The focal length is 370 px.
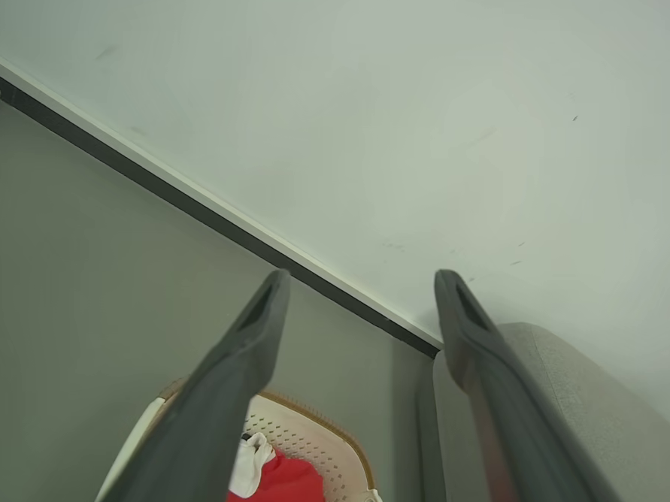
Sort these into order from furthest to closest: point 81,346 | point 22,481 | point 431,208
point 431,208 > point 81,346 > point 22,481

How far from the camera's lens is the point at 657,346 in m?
0.84

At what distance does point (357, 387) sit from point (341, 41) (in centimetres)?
61.6

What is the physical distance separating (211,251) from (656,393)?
1.28 metres

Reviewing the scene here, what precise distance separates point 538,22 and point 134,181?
2.306ft

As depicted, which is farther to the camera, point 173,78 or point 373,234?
point 373,234

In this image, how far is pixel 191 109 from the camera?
2.000 feet

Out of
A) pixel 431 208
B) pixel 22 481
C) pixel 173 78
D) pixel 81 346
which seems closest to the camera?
pixel 22 481

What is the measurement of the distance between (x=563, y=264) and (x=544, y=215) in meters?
0.14

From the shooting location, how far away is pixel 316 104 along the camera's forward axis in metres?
0.59

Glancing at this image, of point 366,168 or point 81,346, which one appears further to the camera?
point 366,168

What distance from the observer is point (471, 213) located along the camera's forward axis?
676 millimetres

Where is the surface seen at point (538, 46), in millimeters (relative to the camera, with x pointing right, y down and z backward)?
(290, -294, -506)

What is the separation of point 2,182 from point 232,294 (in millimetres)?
372

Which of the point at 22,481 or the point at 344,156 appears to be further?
the point at 344,156

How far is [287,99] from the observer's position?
586mm

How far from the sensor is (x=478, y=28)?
1.650 ft

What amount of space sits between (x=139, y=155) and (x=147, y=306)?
0.877ft

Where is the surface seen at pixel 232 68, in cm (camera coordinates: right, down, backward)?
(-15.1, -27.3, -56.7)

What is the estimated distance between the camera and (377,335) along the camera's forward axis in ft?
2.83

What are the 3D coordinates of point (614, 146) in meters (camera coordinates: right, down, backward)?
(0.467, -0.176, -0.574)

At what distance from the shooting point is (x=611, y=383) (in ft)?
2.15

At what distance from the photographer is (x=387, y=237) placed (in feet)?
2.38
